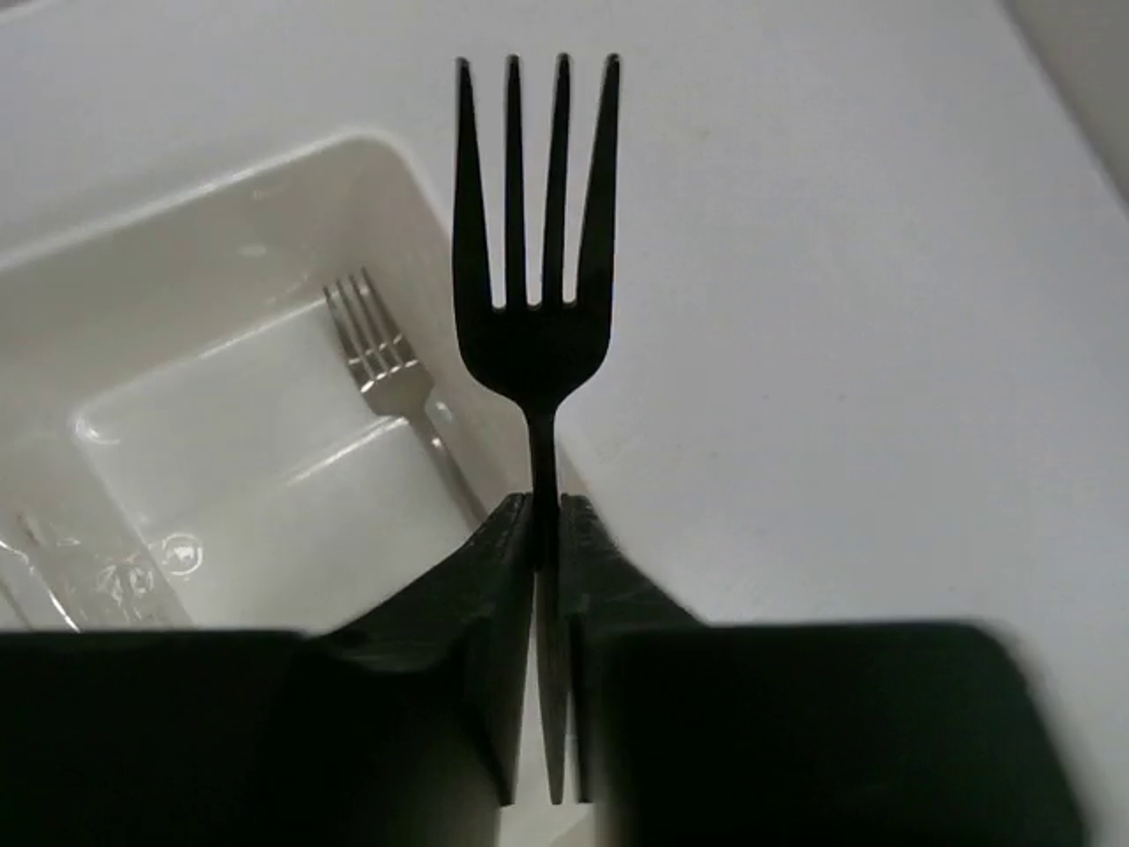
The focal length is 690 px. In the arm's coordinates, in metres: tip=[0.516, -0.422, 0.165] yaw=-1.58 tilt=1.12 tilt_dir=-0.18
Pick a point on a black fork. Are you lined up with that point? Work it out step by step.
Black fork: at (535, 337)
Going straight down, the gripper lands at: (440, 539)
Offset right in the picture ≈ -0.012 m (measured in the arm's xy plane; from this camera angle, the point appears right of the landing spot)
Offset up in the picture ≈ 0.026 m
Picture right, in the arm's axes = (cos(yaw), sin(yaw)) = (cos(-1.58), sin(-1.58)) = (-0.009, -1.000)
Picture up, in the arm's axes = (-sin(yaw), cos(yaw)) = (1.000, -0.009)
Move = offset right × picture right + offset up × picture up = -0.012 × (-0.009, -1.000) + 0.026 × (1.000, -0.009) = (0.026, 0.012) m
Target = tip + move = (0.516, -0.422) + (0.026, 0.012) = (0.542, -0.410) m
Distance to move = √(0.026² + 0.012²) = 0.029 m
Lined up (within 0.02 m)? 0.029 ≥ 0.02, so no
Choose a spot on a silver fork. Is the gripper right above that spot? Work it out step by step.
Silver fork: at (380, 353)
Going straight down, the gripper lands at: (440, 539)
Offset right in the picture ≈ -0.029 m
Offset up in the picture ≈ 0.072 m
Picture right, in the arm's axes = (cos(yaw), sin(yaw)) = (cos(-1.58), sin(-1.58)) = (-0.009, -1.000)
Picture up, in the arm's axes = (-sin(yaw), cos(yaw)) = (1.000, -0.009)
Move = offset right × picture right + offset up × picture up = -0.029 × (-0.009, -1.000) + 0.072 × (1.000, -0.009) = (0.072, 0.028) m
Target = tip + move = (0.516, -0.422) + (0.072, 0.028) = (0.588, -0.394) m
Distance to move = √(0.072² + 0.028²) = 0.077 m
Lined up (within 0.02 m)? 0.077 ≥ 0.02, so no
